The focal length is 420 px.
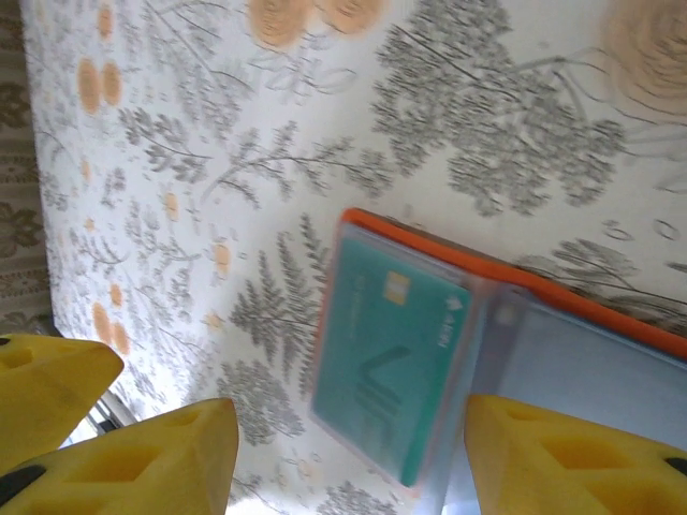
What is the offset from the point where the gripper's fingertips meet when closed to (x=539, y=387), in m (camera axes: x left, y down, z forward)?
(-0.055, 0.002, 0.027)

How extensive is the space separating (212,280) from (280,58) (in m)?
0.13

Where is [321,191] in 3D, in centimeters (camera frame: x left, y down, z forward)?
(1.1, -2.8, 17.7)

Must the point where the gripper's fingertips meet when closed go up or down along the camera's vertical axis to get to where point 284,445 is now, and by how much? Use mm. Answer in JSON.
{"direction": "down", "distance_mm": 67}

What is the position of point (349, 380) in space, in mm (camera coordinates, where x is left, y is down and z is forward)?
(-1, 50, 169)

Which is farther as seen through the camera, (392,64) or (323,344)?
(323,344)

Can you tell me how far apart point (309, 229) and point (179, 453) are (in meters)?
0.13

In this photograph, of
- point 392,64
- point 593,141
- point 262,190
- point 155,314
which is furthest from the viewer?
point 155,314

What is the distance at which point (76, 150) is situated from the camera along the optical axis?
0.35 metres

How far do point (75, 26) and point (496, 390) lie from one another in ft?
1.23

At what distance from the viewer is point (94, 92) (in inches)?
12.09

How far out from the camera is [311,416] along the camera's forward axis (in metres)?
0.20

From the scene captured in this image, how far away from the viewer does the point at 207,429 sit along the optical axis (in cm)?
7.6

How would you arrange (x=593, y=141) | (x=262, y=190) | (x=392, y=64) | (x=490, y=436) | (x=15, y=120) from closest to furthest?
(x=490, y=436) < (x=593, y=141) < (x=392, y=64) < (x=262, y=190) < (x=15, y=120)

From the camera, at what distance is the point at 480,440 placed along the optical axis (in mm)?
85

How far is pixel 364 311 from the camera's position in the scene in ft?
0.52

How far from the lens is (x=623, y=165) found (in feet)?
0.35

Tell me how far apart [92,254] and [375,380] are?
31.5 centimetres

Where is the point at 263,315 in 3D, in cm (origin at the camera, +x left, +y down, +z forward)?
(4.3, 3.1, 21.8)

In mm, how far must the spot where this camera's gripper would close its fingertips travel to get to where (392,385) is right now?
64

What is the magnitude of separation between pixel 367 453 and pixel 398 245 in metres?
0.09

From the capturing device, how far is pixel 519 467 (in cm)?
6.7

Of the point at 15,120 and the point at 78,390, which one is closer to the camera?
the point at 78,390

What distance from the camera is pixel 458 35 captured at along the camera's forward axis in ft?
0.42

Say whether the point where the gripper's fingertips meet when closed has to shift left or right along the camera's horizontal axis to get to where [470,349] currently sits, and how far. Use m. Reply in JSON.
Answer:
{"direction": "right", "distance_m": 0.038}

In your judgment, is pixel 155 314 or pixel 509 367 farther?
pixel 155 314

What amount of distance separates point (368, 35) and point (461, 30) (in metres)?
0.04
